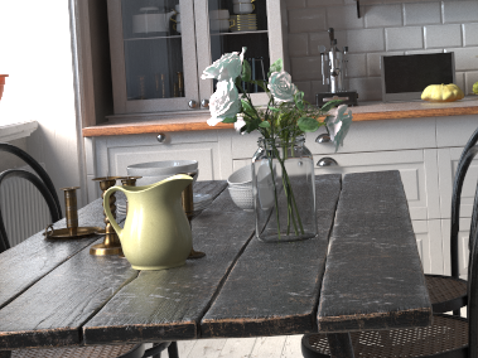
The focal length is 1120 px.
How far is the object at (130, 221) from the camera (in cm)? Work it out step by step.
Edges: (132, 174), (128, 259)
True span ≈ 17.3 cm
Span in pixels = sqrt((132 - 128)^2 + (259 - 174)^2) = 85 px
Depth = focal length * true span / span in pixels = 1120 * 17.3 / 85 = 228.0 cm
